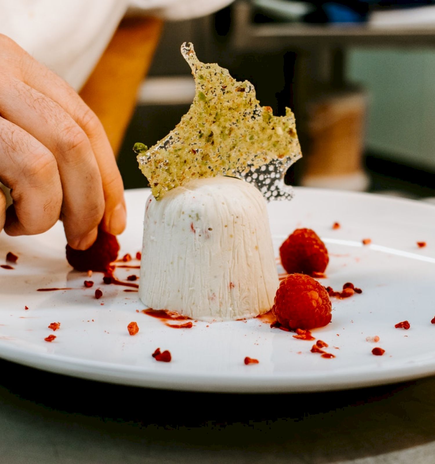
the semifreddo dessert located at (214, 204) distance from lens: 0.38 m.
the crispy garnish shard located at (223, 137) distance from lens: 0.39 m.
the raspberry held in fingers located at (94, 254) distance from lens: 0.42 m.
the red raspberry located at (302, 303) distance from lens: 0.35 m.
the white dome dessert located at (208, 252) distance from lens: 0.38 m.
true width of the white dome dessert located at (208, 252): 0.05 m.
